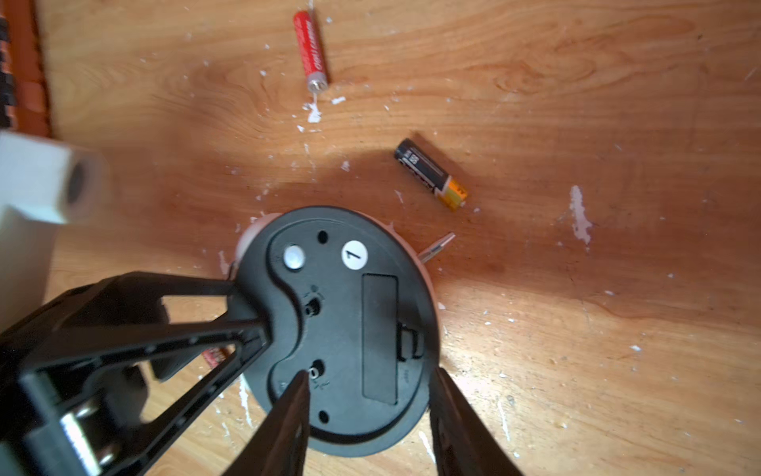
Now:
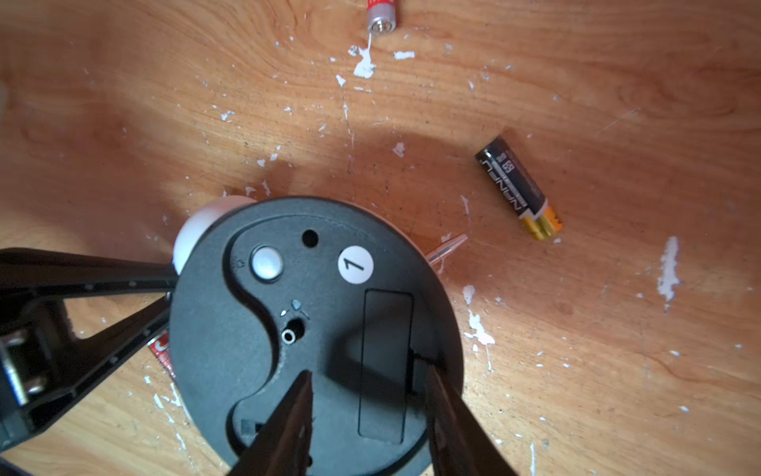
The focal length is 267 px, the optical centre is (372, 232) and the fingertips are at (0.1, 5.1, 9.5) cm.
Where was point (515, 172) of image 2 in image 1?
[420, 162]
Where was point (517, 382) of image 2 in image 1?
[472, 343]
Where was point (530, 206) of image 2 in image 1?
[437, 185]
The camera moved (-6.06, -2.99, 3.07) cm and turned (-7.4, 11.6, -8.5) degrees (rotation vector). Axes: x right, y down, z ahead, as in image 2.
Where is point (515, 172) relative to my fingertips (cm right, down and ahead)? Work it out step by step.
In image 1: (420, 162)
Lens distortion: small
With the camera's turn undone = (420, 162) rotated by (7.4, -11.6, 8.5) degrees = (379, 130)
Parallax in x = 379 - 515 = -136 px
Pixels from centre = 379 - 372 = 7 px
Depth = (focal length * move right - pixels from centre * move ahead) / parallax = (267 * (-6.06) - 7 * 3.07) / (-136) = (-1618.02 - 21.49) / (-136) = -1639.51 / (-136) = 12.1 cm
Right of the camera ≈ 6.5 cm
Down from the camera ≈ -2.5 cm
From the fingertips = (right, down, depth) - fingertips = (6.5, -2.5, 12.1) - (0.1, 5.1, 9.5) = (6.4, -7.6, 2.6) cm
Would the fingertips close on that exact spot? no
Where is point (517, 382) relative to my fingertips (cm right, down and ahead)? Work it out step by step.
In image 1: (472, 343)
Lens distortion: small
With the camera's turn undone = (472, 343) rotated by (7.4, -11.6, 8.5) degrees = (398, 309)
Parallax in x = 398 - 517 = -119 px
Pixels from centre = 398 - 372 = 26 px
Depth = (focal length * move right - pixels from centre * move ahead) / parallax = (267 * (-6.06) - 26 * 3.07) / (-119) = (-1618.02 - 79.82) / (-119) = -1697.84 / (-119) = 14.3 cm
Right of the camera ≈ 7.8 cm
Down from the camera ≈ 7.5 cm
From the fingertips = (right, down, depth) - fingertips = (7.8, 7.5, 14.3) - (0.1, 5.1, 9.5) = (7.7, 2.4, 4.8) cm
Would the fingertips close on that exact spot? no
